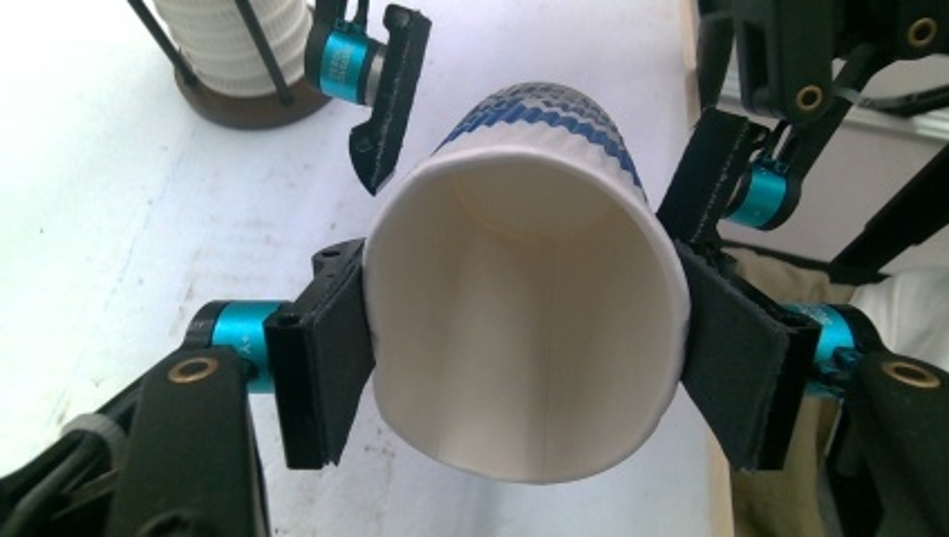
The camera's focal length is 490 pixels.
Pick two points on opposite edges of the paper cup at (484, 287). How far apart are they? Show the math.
Physical size ≈ 5.6 cm
Opposite edges: (366, 299), (682, 269)
Size in the image = sqrt((682 - 366)^2 + (299 - 269)^2) = 317 px
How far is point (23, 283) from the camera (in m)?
0.251
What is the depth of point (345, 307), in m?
0.084
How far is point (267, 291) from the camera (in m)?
0.251
